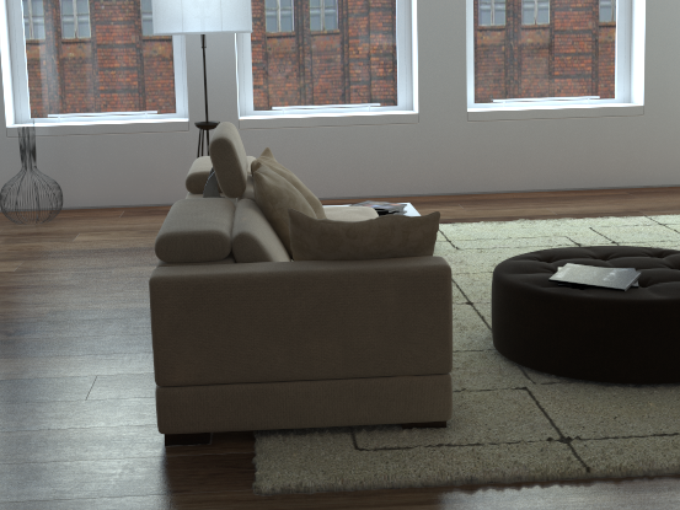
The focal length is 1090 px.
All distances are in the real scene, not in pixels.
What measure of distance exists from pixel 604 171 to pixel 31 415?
6.07 m

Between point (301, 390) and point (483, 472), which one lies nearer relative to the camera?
point (483, 472)

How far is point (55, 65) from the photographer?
878cm

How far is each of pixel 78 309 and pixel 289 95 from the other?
12.8 feet

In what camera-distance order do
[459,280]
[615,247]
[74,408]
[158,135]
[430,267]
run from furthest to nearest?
[158,135] > [459,280] > [615,247] > [74,408] > [430,267]

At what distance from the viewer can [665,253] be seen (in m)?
4.81

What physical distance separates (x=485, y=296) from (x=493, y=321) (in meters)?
0.96

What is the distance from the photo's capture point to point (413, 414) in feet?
12.2

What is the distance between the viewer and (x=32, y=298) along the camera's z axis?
228 inches

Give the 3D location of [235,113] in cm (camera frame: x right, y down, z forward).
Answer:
(-83, -113, 864)

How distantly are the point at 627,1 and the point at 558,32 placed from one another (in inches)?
24.5

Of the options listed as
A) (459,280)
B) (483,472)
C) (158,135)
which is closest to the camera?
(483,472)

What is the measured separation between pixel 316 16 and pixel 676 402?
224 inches

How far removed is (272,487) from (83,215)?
546 cm

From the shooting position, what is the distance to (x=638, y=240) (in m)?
6.78

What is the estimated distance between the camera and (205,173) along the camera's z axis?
5.30m

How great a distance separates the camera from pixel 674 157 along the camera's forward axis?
29.4ft

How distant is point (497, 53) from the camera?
9.03 meters

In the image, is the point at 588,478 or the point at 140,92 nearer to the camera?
the point at 588,478

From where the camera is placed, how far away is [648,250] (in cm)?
490

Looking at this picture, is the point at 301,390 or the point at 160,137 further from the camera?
the point at 160,137

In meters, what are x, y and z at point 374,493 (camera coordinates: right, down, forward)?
(0.10, 0.71, 3.29)

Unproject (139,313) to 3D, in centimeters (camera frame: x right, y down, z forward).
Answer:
(-100, 29, 541)
